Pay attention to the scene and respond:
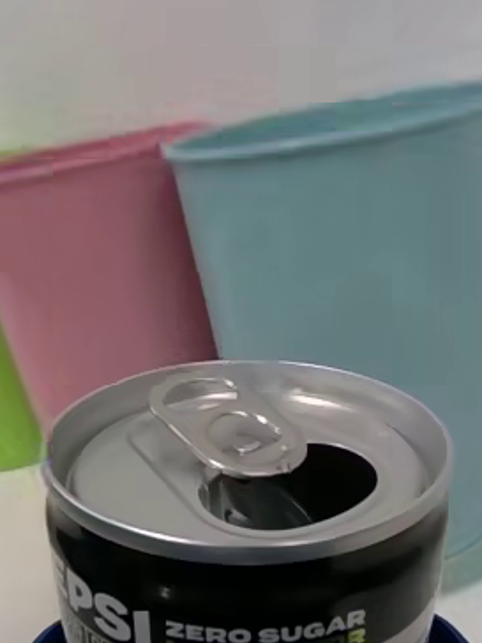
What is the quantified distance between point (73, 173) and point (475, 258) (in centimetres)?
19.6

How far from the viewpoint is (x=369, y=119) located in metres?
0.387

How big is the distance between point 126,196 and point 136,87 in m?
0.173

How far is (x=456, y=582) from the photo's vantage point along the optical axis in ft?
1.076

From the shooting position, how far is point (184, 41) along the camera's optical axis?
18.33 inches

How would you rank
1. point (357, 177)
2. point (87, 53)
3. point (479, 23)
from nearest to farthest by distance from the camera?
point (357, 177) → point (479, 23) → point (87, 53)

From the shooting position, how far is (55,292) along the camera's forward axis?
0.377 metres

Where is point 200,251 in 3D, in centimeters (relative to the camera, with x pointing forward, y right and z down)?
(30.6, -1.8, -2.9)

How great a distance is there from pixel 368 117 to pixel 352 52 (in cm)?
4.6

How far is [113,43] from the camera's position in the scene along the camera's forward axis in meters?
0.499

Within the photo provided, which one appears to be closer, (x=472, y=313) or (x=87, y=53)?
(x=472, y=313)

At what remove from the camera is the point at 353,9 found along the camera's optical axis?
39.7 centimetres

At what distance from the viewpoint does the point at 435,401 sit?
0.955ft

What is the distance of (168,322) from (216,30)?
0.633ft

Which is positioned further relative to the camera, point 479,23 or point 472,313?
point 479,23

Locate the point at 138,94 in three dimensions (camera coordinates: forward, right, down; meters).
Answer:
(0.502, -0.072, -0.157)

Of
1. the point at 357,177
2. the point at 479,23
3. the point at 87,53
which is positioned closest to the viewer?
the point at 357,177

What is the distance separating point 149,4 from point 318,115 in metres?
0.160

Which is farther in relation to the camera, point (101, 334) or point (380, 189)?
point (101, 334)

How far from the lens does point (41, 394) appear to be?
0.418 meters

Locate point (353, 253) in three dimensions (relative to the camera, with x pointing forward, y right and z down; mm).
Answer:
(266, 43, -25)

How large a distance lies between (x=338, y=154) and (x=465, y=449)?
5.61 inches

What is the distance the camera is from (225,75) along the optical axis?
0.458m
